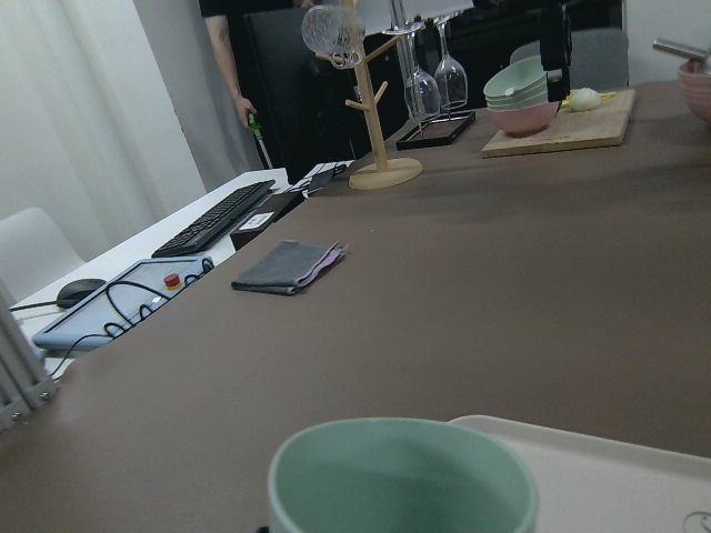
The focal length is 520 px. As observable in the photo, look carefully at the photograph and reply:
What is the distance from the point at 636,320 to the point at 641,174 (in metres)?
0.367

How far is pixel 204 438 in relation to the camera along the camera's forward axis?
1.493 ft

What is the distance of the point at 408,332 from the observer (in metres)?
0.526

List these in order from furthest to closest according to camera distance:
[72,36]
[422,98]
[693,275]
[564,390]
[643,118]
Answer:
[72,36] > [422,98] > [643,118] > [693,275] > [564,390]

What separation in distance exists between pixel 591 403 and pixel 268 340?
33.6 cm

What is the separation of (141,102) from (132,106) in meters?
0.043

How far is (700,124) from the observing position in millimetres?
860

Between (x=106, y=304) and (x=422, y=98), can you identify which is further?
(x=422, y=98)

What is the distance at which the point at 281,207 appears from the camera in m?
1.149

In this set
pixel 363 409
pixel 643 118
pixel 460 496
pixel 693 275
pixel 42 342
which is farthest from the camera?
pixel 643 118

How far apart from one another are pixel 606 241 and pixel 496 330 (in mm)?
204

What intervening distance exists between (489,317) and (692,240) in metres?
0.241

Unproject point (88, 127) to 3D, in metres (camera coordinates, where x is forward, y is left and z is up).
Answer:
(2.252, 1.169, 0.622)

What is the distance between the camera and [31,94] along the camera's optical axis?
2.149 meters

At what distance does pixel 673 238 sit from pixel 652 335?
186mm

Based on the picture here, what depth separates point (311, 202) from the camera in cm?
99.9

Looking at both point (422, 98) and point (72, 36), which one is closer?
point (422, 98)

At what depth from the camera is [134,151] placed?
2.361 metres

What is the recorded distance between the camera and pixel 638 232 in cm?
59.4

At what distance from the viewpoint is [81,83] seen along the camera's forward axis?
7.291ft

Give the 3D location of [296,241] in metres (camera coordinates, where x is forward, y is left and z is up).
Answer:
(0.797, 0.093, 0.043)

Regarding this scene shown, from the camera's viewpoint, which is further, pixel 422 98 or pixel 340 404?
pixel 422 98

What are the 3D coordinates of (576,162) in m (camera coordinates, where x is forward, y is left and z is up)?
(0.840, -0.358, 0.174)
